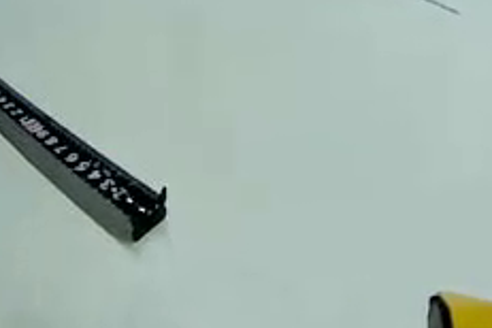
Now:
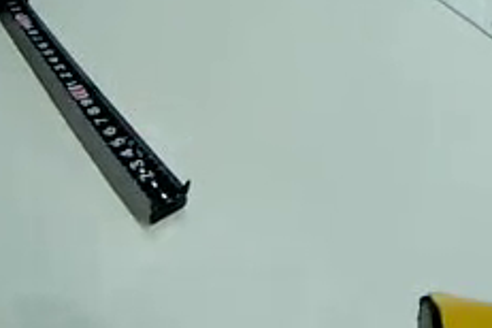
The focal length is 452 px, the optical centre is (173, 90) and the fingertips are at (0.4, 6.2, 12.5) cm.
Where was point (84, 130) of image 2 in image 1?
[45, 162]
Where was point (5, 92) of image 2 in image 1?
out of view
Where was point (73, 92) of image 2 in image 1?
[27, 127]
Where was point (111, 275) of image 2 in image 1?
[101, 294]
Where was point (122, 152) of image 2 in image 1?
[89, 175]
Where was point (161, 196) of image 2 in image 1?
[139, 210]
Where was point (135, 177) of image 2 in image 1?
[108, 197]
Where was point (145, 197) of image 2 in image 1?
[123, 214]
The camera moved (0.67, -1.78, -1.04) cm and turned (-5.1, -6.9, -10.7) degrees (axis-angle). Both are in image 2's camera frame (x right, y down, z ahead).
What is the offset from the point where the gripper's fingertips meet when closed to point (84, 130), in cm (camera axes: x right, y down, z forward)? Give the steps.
Match in image 1: (45, 162)
Lens distortion: small
With the camera's turn undone = (45, 162) rotated by (5.1, 6.9, 10.7) degrees = (96, 101)
Shift in y = 101 − 130 = -29 px
Pixels from centre = 101 − 90 = 11 px
Depth = (focal length × move down − pixels from centre × move ahead) ÷ shift = (452 × (-1.78) − 11 × (-1.04)) ÷ (-29) = (-804.56 − (-11.44)) ÷ (-29) = -793.12 ÷ (-29) = 27.3 cm
Right of the camera = (x − centre x) × depth ÷ focal length = (84 − 173) × 27.3 ÷ 452 = -5.4 cm
Down from the camera = (y − centre y) × depth ÷ focal length = (130 − 90) × 27.3 ÷ 452 = 2.4 cm
Offset = (right, down, depth) − fingertips = (-5.4, 2.4, 27.3) − (0.4, 6.2, 12.5) = (-5.8, -3.8, 14.8) cm
If I closed now, would that point be between the fingertips? no
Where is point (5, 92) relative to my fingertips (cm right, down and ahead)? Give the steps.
Match in image 1: out of view, so can't triangulate
Estimated depth ≈ 30.0 cm
Right of the camera ≈ -11.8 cm
Down from the camera ≈ 0.1 cm
Offset = (right, down, depth) − fingertips = (-11.8, 0.1, 30.0) − (0.4, 6.2, 12.5) = (-12.2, -6.1, 17.5) cm
If I closed now, would that point be between the fingertips? no
